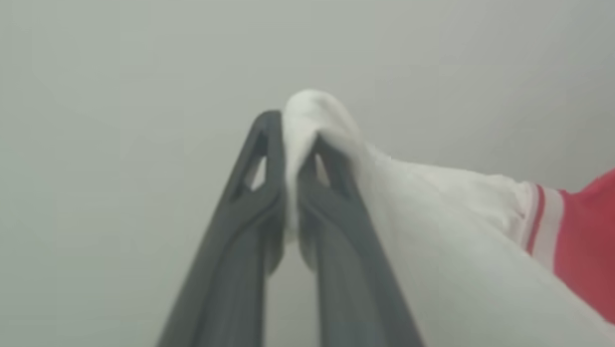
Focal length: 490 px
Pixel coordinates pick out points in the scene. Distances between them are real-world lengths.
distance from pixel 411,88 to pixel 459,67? The distance is about 6.5 cm.
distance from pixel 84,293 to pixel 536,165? The distance is about 54.3 cm.
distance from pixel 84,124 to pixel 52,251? The distance is about 13.4 cm.
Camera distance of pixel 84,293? I'd estimate 52.9 cm.
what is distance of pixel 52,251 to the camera I'd say 51.0 cm.
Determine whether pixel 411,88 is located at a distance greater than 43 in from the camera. Nope.
